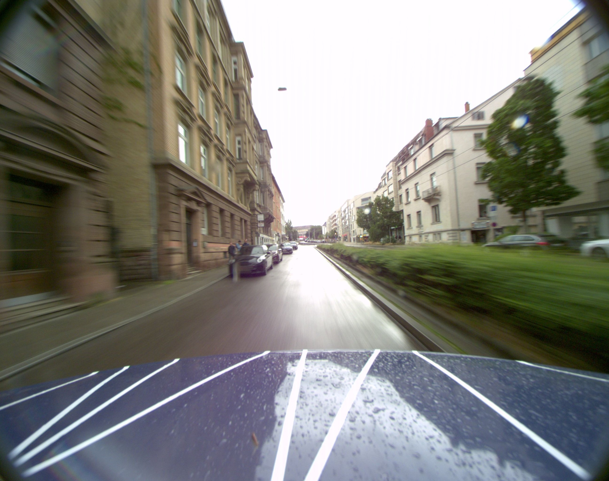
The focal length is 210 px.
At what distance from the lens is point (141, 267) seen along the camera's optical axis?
344 inches

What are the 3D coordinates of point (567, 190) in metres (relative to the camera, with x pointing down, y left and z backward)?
(-3.55, -17.82, -14.58)

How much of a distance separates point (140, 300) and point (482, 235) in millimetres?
33206

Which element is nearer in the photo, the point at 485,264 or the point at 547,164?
the point at 485,264

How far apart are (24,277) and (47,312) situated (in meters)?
1.47

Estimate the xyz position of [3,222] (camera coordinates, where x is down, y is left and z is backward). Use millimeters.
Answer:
(-402, 6031, -4273)

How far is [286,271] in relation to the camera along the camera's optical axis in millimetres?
11846

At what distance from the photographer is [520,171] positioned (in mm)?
14926

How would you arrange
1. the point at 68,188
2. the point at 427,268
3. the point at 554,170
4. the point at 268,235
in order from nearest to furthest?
1. the point at 427,268
2. the point at 68,188
3. the point at 554,170
4. the point at 268,235

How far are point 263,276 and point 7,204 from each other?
7.39 metres

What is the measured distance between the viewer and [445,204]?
85.3 ft

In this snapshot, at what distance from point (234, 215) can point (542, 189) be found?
72.9 ft

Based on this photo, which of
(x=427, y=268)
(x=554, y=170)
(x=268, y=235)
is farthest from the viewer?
(x=268, y=235)

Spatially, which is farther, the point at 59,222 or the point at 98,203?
the point at 98,203

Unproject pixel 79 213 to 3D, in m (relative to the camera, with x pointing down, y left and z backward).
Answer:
(-0.71, 5.53, -5.21)

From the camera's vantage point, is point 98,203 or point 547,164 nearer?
point 98,203

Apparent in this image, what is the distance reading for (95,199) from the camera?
575cm

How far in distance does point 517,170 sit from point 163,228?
22.0 metres

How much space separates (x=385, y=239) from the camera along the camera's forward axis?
42.6 meters

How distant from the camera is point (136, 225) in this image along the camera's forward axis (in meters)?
8.86

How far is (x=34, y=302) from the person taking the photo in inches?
183

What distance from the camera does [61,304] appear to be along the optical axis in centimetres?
495

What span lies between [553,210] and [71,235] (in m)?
29.6
